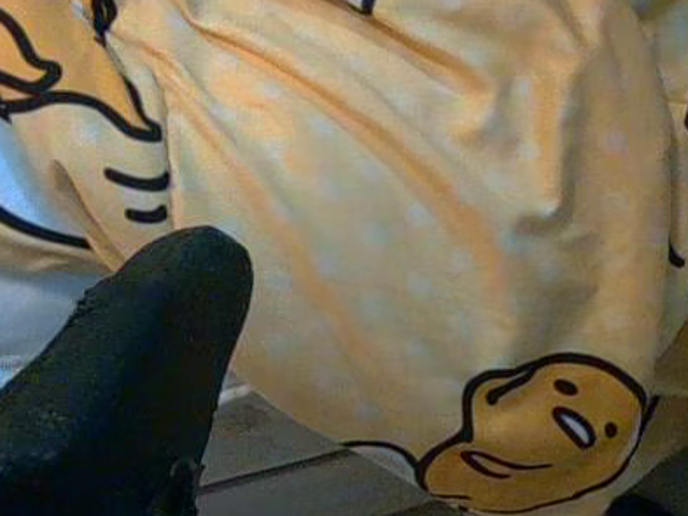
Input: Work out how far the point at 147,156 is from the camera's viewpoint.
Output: It's 0.310 m away.
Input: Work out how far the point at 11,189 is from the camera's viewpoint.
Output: It's 0.325 m away.
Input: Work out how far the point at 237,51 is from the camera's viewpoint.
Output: It's 0.347 m away.
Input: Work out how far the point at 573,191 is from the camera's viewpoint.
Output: It's 0.343 m away.
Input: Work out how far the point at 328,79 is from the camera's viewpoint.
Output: It's 0.339 m away.
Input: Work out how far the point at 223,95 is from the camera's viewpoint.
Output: It's 0.340 m away.
